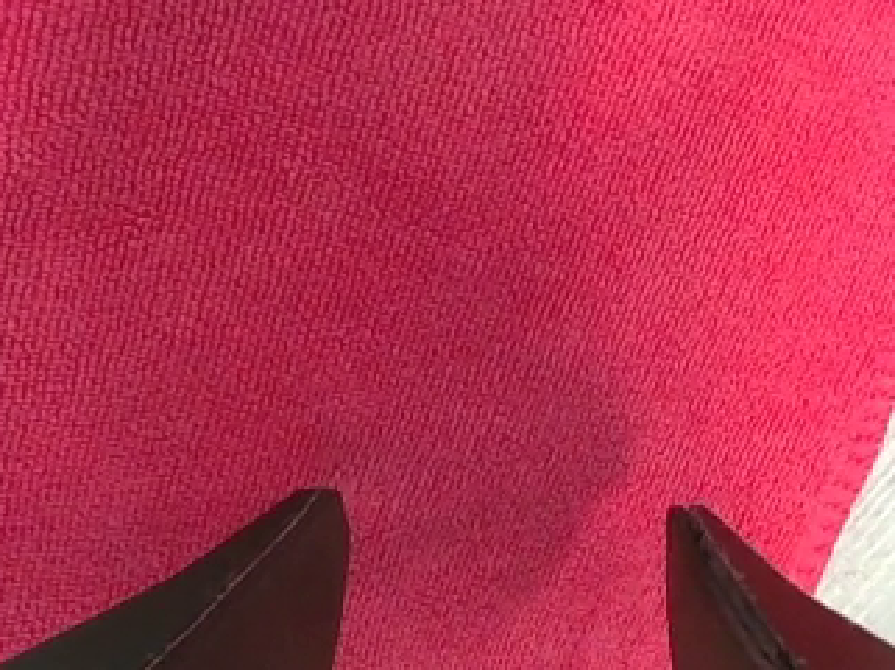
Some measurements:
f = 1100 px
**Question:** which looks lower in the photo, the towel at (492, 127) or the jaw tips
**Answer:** In the photo, the jaw tips appear lower than the towel at (492, 127).

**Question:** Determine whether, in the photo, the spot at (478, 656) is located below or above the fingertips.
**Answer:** In the photo, the spot at (478, 656) is below the fingertips.

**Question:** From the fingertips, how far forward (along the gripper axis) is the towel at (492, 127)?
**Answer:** 0.034 meters or so.

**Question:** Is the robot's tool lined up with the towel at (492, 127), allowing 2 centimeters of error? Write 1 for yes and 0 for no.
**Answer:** 0

